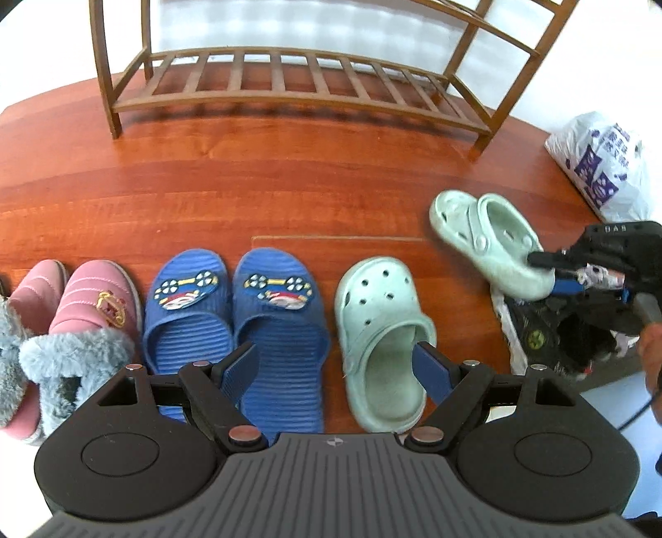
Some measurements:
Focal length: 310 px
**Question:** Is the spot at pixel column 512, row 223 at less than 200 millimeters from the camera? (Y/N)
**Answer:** N

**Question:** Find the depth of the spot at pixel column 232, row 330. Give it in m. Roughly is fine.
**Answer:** 0.23 meters

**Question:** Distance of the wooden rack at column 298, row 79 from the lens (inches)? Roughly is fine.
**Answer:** 21 inches

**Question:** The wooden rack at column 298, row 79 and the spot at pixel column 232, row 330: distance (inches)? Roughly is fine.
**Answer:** 21 inches

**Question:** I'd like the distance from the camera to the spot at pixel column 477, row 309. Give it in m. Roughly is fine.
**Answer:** 0.35 meters

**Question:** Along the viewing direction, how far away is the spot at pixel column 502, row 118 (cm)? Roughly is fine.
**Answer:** 48 centimeters

